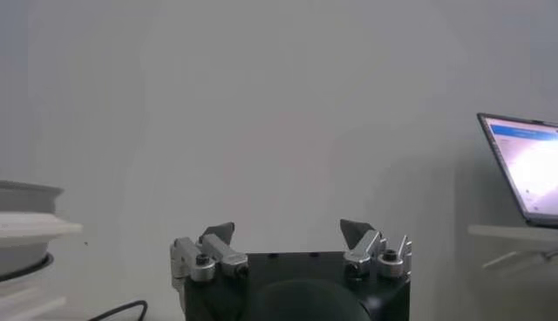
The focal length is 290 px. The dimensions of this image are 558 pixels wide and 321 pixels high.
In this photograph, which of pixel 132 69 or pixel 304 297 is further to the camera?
pixel 132 69

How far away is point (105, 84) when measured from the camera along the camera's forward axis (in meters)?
0.575

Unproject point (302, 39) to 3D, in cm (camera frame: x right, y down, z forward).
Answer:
(5.0, -29.8, 67.9)

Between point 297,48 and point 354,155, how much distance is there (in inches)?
11.14

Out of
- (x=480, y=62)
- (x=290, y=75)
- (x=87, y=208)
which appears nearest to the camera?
(x=87, y=208)

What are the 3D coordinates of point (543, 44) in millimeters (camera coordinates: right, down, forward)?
(768, -352, 833)

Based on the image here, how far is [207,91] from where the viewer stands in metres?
0.612

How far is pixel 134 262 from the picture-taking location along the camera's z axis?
534mm

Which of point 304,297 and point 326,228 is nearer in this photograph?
point 304,297

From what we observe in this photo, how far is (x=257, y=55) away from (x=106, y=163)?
38.7 centimetres

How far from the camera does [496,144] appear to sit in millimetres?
638

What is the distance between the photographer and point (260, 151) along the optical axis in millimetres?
615

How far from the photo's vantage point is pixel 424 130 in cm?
70.5

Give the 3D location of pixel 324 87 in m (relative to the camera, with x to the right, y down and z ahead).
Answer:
(0.102, -0.181, 0.670)

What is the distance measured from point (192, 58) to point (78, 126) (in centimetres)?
26.2

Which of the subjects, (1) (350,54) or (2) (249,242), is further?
(1) (350,54)

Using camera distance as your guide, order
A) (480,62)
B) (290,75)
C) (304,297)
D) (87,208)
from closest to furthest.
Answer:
(304,297), (87,208), (290,75), (480,62)

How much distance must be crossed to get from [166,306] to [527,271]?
67.4cm

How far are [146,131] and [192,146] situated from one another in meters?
0.095

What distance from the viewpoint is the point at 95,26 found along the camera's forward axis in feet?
1.927

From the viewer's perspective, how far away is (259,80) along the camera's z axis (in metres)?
0.639

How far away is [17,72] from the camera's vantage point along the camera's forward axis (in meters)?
0.548

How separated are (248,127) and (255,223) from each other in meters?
0.203
